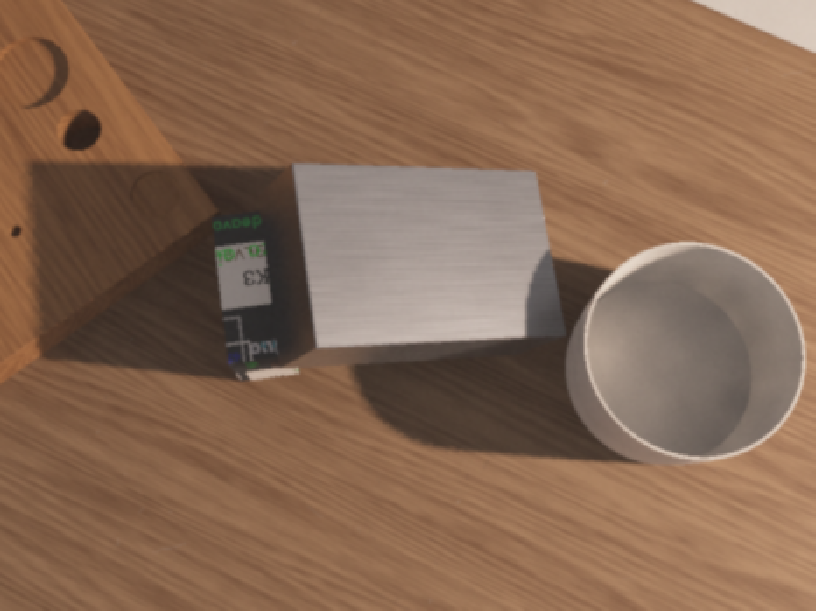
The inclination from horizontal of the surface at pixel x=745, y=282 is 89 deg.
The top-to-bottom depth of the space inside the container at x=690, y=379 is 6.7cm.
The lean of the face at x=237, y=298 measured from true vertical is 90 deg.
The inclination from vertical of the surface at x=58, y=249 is 90 deg.
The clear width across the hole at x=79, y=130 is 2.5cm.
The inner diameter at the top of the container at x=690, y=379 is 10.5cm.
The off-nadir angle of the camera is 13 deg.
